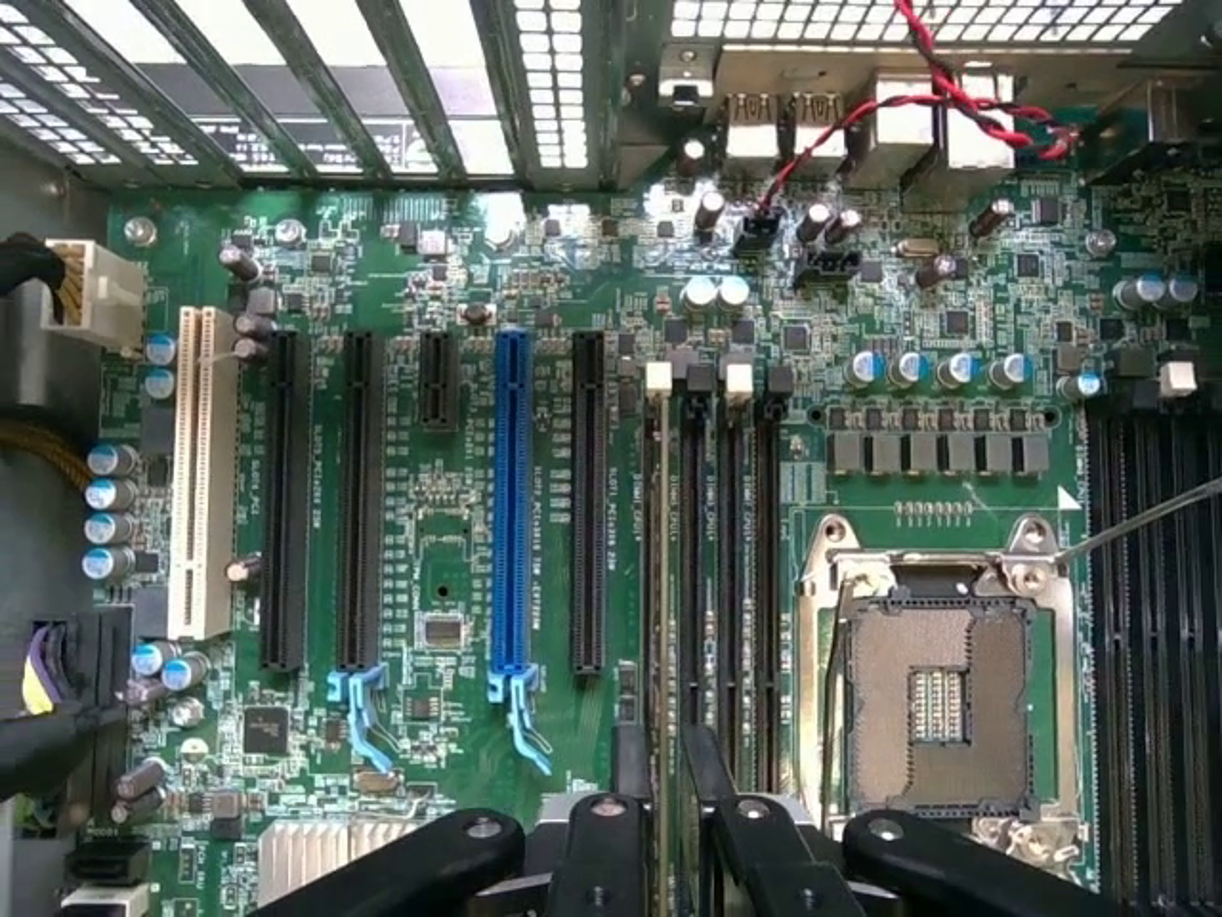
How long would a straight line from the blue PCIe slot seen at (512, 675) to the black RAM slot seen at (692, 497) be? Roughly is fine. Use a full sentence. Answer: The vector from the blue PCIe slot seen at (512, 675) to the black RAM slot seen at (692, 497) has a length of 3 inches.
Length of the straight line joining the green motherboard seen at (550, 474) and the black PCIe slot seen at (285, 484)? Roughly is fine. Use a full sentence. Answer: Between the green motherboard seen at (550, 474) and the black PCIe slot seen at (285, 484), the distance is 3 inches.
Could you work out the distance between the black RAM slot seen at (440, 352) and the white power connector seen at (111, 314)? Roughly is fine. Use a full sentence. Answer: The white power connector seen at (111, 314) lies at a distance from the black RAM slot seen at (440, 352) of about 3 inches.
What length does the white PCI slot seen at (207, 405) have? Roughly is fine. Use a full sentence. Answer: The span of the white PCI slot seen at (207, 405) along its longest direction is 3 inches.
